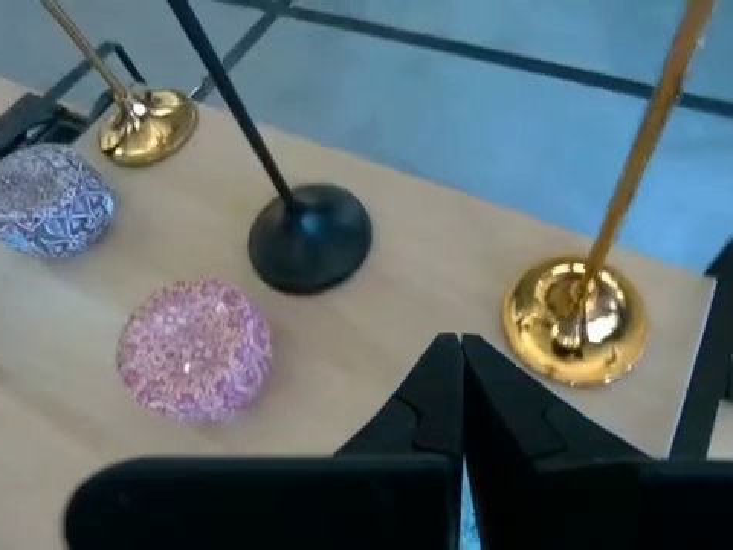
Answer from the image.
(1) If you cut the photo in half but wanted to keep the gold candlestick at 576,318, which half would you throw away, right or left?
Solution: Left.
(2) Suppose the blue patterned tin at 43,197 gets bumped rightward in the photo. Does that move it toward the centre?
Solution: Yes.
